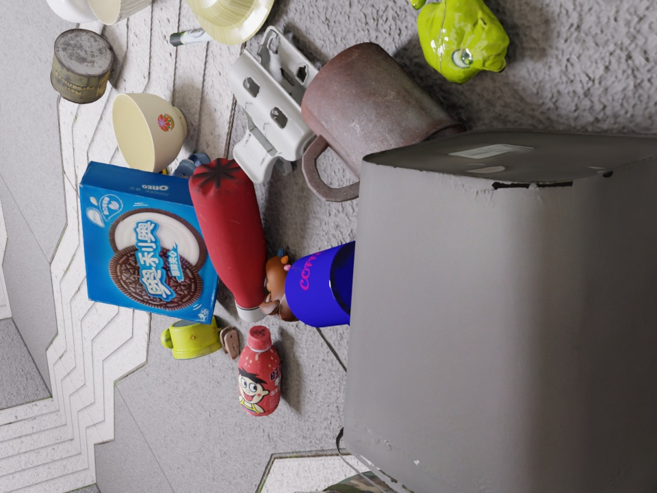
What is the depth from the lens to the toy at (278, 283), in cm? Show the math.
Edges: (277, 253), (285, 321)
Physical span parallel to the image plane: about 8.0 cm
Span in pixels = sqrt((285 - 277)^2 + (321 - 253)^2) = 68 px
Focal length: about 630 px
Distance from the camera = focal length * physical span / span in pixels = 630 * 8.0 / 68 = 74.1 cm
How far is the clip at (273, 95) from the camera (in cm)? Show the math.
Edges: (267, 27), (267, 181)
Physical span parallel to the image plane: about 15.9 cm
Span in pixels = 181 - 27 = 154 px
Distance from the camera = focal length * physical span / span in pixels = 630 * 15.9 / 154 = 65.0 cm
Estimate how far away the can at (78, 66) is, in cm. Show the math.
Edges: (82, 28), (82, 104)
Physical span parallel to the image plane: about 11.8 cm
Span in pixels = 104 - 28 = 76 px
Distance from the camera = focal length * physical span / span in pixels = 630 * 11.8 / 76 = 97.8 cm
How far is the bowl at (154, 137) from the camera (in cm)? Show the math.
Edges: (150, 93), (151, 172)
Physical span parallel to the image plane: about 10.8 cm
Span in pixels = sqrt((151 - 150)^2 + (172 - 93)^2) = 79 px
Distance from the camera = focal length * physical span / span in pixels = 630 * 10.8 / 79 = 86.1 cm
